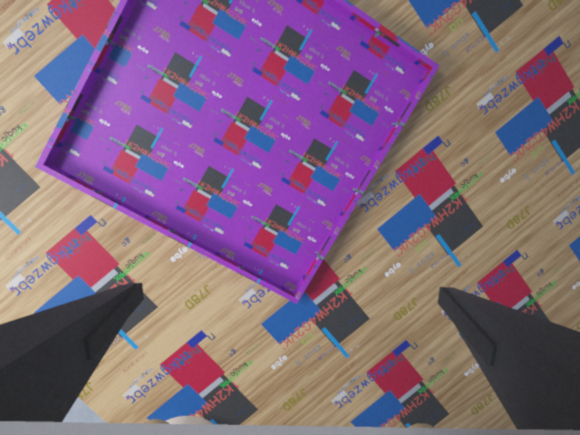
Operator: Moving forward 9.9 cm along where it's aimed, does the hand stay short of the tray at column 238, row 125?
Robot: yes
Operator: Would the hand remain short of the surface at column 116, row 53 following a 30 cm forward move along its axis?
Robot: no
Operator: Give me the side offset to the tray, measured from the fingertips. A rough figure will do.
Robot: left 5 cm
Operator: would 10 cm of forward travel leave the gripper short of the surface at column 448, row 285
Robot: yes
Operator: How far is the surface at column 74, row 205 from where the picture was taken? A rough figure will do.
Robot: roughly 33 cm
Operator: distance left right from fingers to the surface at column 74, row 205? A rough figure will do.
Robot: left 20 cm
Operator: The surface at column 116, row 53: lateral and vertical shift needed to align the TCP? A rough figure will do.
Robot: left 16 cm, up 12 cm
